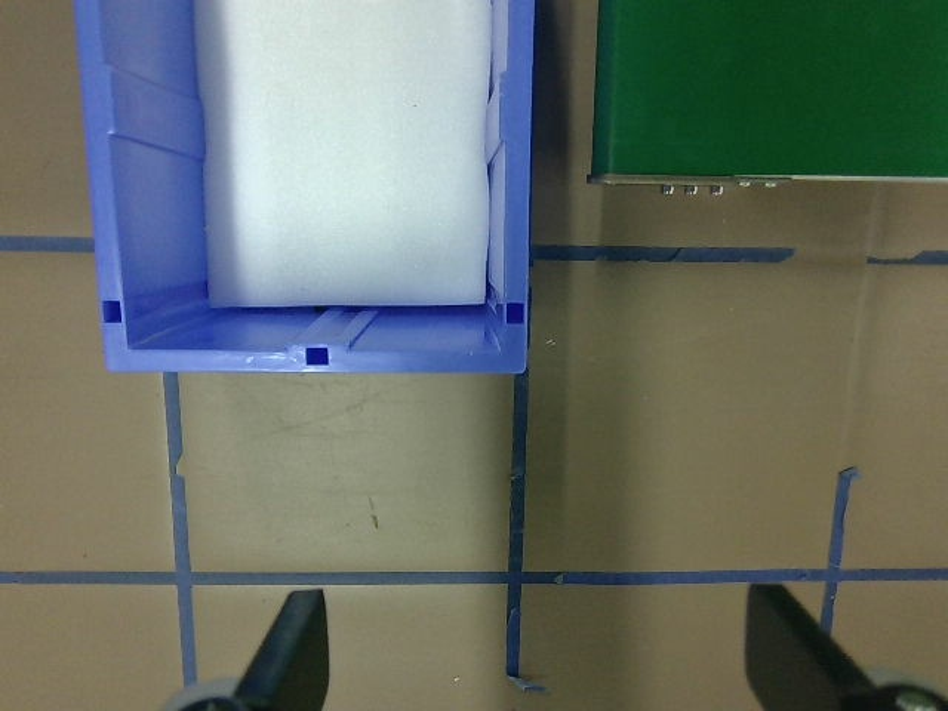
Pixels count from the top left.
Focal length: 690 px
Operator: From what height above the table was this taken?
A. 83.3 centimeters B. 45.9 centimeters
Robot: B
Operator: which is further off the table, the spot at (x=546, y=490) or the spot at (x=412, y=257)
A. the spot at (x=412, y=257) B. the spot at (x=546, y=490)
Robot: A
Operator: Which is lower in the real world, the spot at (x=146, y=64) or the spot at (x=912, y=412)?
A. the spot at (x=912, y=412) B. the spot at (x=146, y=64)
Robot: A
